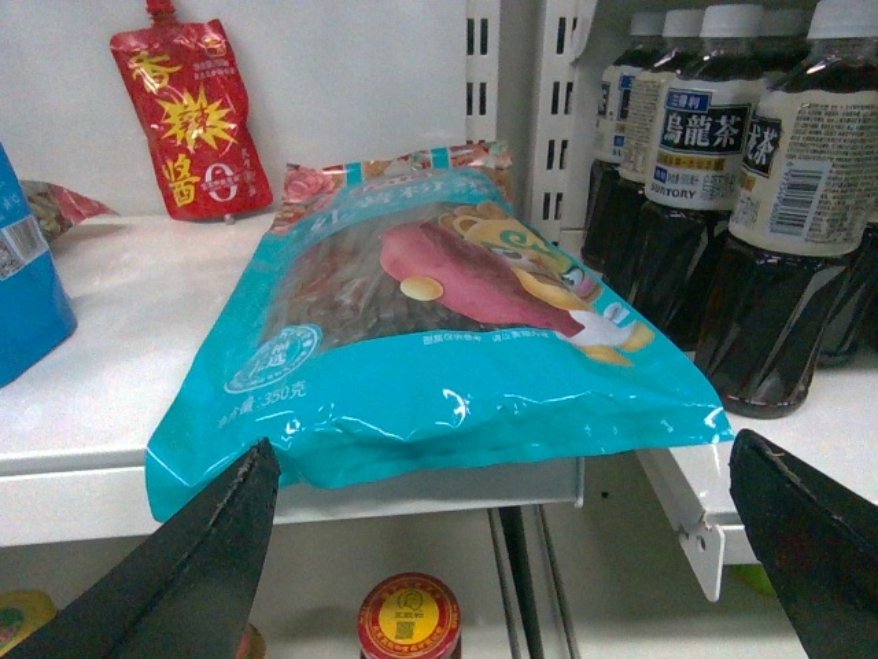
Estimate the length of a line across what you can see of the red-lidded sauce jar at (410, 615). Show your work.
Physical span ≈ 7.1 cm
Opposite edges: (358, 615), (460, 615)
Span in pixels = 460 − 358 = 102 px
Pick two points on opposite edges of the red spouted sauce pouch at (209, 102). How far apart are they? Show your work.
Physical span ≈ 9.1 cm
Opposite edges: (143, 127), (246, 90)
Span in pixels = √((246 − 143)² + (127 − 90)²) = 109 px
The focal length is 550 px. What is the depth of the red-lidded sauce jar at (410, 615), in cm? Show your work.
Depth = focal length × physical span ÷ span in pixels = 550 × 7.1 ÷ 102 = 38.3 cm
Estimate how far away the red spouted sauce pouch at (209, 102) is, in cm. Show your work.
Depth = focal length × physical span ÷ span in pixels = 550 × 9.1 ÷ 109 = 45.9 cm
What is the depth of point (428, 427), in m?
0.189
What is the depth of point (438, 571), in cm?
52.9
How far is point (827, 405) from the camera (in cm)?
32.6
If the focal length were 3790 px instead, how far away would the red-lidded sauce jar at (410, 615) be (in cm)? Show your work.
Depth = focal length × physical span ÷ span in pixels = 3790 × 7.1 ÷ 102 = 263.8 cm
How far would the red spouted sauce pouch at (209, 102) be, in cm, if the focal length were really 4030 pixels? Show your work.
Depth = focal length × physical span ÷ span in pixels = 4030 × 9.1 ÷ 109 = 336.4 cm
